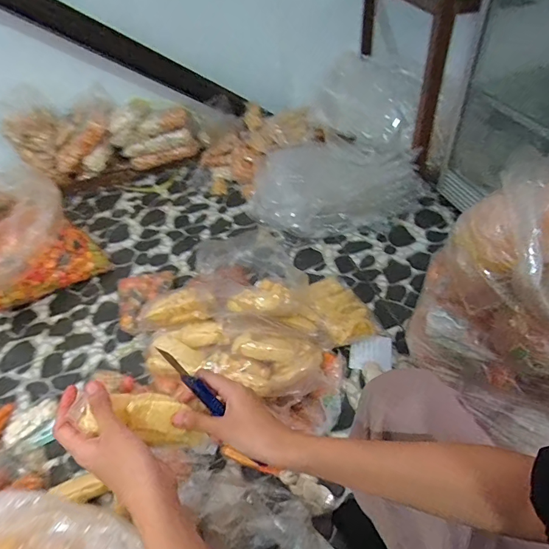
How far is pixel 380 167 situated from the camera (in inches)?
44.40

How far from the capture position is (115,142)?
1276 mm

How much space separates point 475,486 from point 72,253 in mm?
1038

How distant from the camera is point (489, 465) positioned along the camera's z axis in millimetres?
327

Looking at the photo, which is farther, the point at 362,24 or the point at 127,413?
the point at 362,24

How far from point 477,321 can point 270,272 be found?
51.3 cm

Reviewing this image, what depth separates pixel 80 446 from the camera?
33.2 centimetres

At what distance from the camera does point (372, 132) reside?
112.8cm

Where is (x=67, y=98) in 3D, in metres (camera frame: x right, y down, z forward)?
(-0.655, -0.557, 1.235)

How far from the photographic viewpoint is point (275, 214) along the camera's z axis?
1.107 metres

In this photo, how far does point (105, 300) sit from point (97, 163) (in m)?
0.512

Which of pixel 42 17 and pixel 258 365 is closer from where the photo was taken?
pixel 258 365

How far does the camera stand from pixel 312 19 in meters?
1.139

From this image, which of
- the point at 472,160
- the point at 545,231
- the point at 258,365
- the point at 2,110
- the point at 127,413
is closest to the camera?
the point at 127,413

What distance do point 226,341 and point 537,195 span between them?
596 millimetres

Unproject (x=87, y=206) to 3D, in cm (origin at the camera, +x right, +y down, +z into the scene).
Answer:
(-61.1, -22.2, 127.2)

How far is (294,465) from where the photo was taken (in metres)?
0.349

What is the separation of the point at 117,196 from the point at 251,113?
1.726 feet

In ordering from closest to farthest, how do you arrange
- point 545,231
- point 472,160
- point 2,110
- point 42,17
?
point 545,231 < point 472,160 < point 42,17 < point 2,110

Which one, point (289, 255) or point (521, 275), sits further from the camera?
point (289, 255)

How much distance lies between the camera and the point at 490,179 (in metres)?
0.980

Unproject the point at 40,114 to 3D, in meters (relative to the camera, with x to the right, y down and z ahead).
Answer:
(-0.742, -0.509, 1.236)

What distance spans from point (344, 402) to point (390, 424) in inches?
14.01
